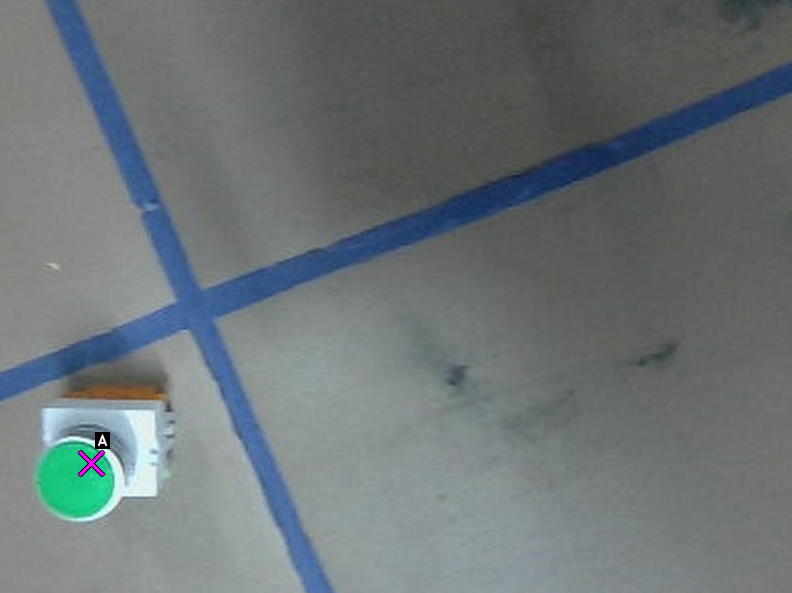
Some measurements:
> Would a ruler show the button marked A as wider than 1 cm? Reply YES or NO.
YES
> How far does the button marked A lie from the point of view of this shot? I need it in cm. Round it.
31
